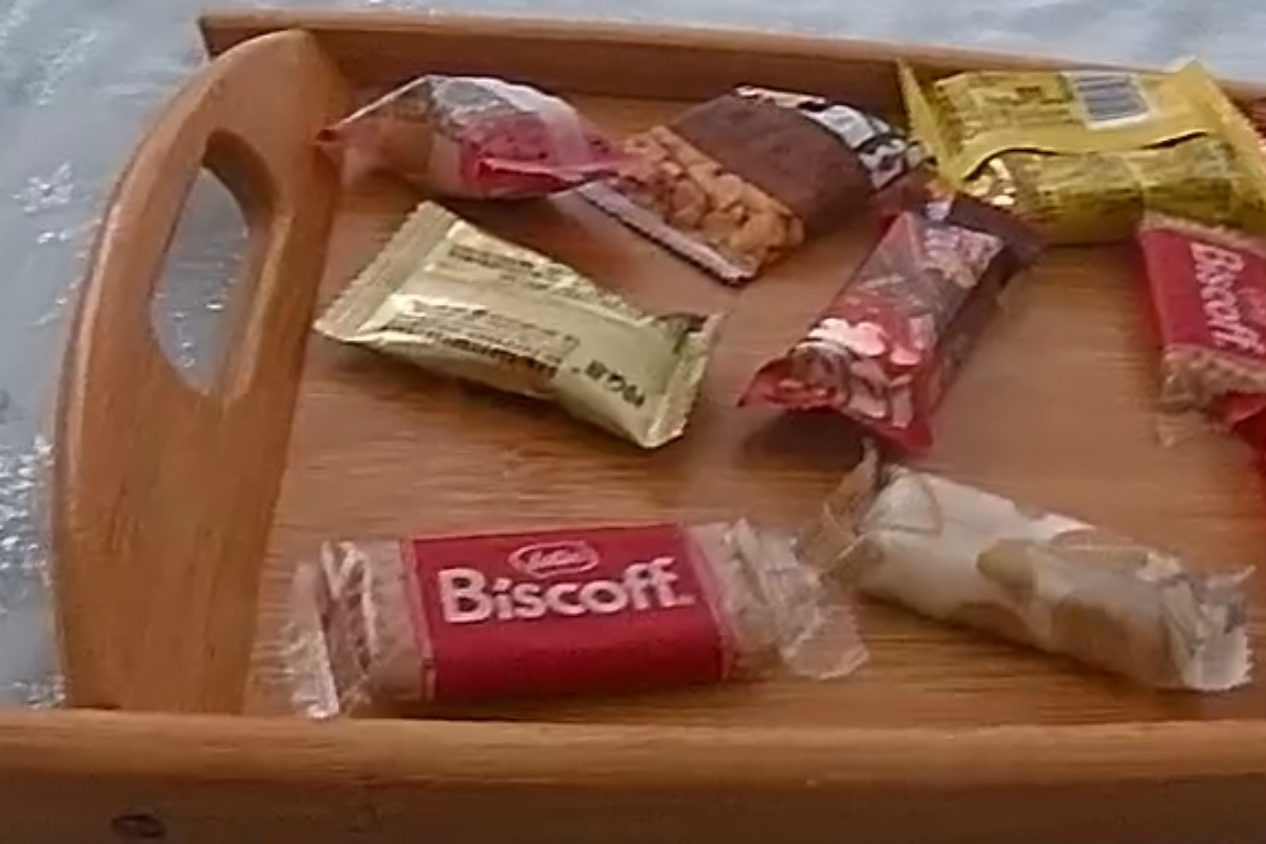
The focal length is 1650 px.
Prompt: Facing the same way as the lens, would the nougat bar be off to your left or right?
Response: Right.

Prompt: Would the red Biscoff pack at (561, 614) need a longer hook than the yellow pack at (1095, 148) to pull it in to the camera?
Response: No.

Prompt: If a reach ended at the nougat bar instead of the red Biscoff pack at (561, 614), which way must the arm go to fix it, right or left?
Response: Left.

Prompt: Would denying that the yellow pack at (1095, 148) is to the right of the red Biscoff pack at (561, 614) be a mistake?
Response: Yes.

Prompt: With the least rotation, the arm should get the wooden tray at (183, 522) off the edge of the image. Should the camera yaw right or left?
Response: Right.

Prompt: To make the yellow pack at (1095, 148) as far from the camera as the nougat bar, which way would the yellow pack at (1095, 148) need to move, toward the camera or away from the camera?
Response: Toward the camera.

